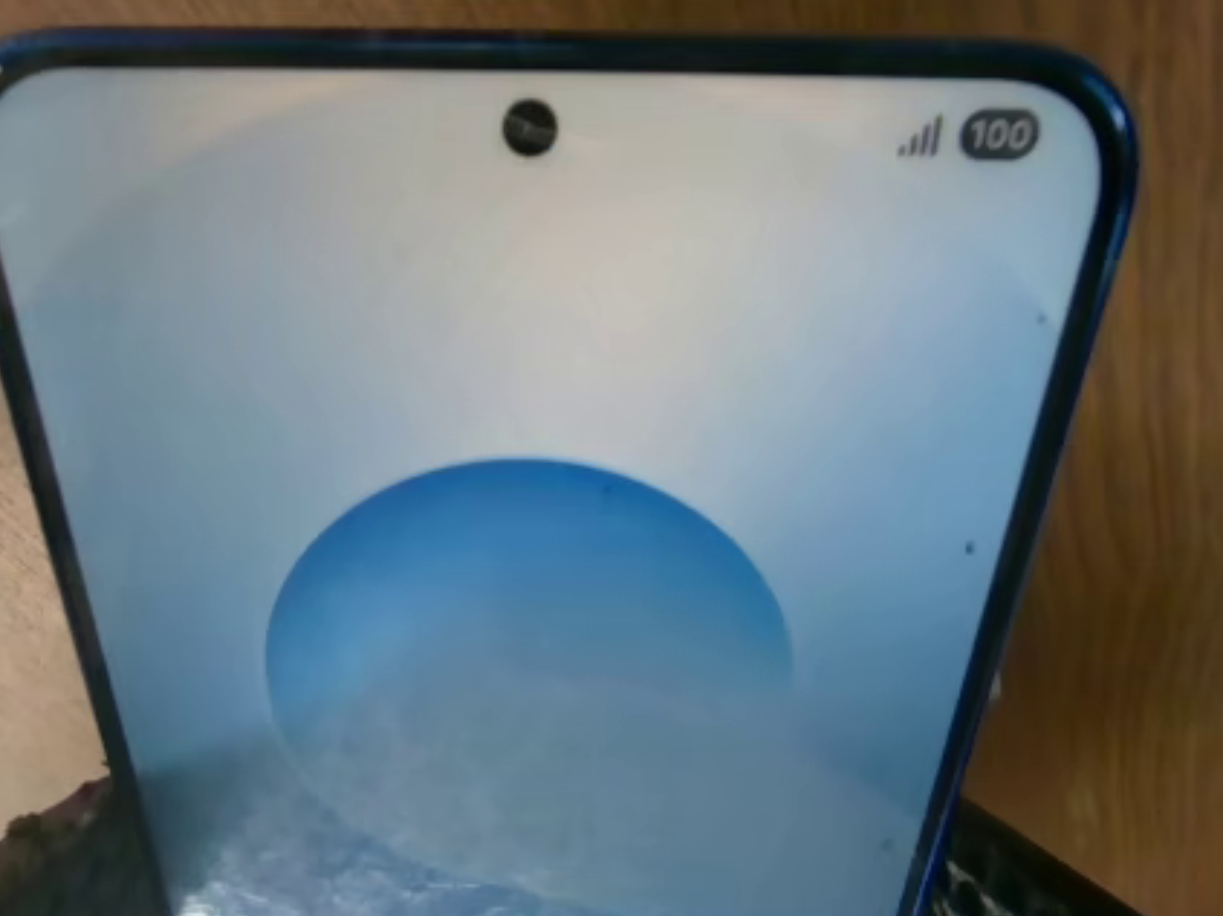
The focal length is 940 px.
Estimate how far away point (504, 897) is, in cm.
8.9
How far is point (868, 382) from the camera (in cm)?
6.4
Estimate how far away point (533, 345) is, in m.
0.064
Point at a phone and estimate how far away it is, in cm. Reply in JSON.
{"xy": [545, 342], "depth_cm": 6.4}
